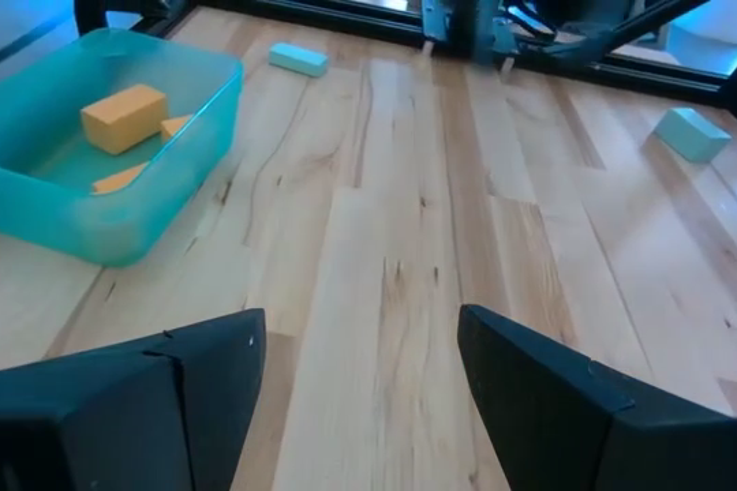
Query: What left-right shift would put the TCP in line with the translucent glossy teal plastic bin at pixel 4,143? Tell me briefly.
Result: Approximately 22.5 cm left.
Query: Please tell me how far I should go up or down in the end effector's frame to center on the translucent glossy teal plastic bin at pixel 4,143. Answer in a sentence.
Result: Shift 2.2 cm up.
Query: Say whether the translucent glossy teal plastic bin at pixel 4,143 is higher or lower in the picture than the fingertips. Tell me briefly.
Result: The translucent glossy teal plastic bin at pixel 4,143 is higher in the picture.
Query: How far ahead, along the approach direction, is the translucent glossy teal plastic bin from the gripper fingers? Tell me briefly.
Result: Around 20.5 cm forward.
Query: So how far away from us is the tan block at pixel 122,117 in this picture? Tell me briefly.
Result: Maybe 33.4 cm.
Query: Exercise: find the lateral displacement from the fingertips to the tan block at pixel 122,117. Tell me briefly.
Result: Something like 16.3 cm left.
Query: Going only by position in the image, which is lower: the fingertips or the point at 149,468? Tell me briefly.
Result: In the image, the point at 149,468 appears lower than the fingertips.
